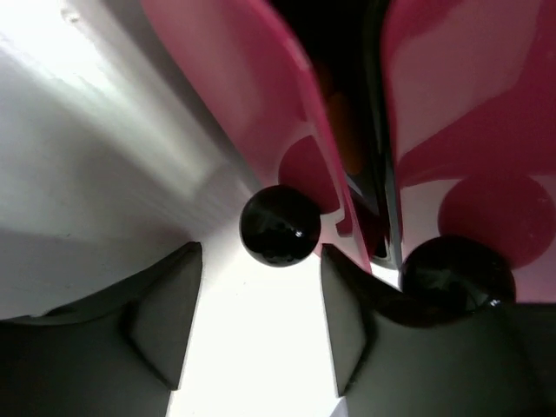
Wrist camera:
> State the lateral offset of the drawer knob with respect to the gripper tips. Use m.
right by 0.008m
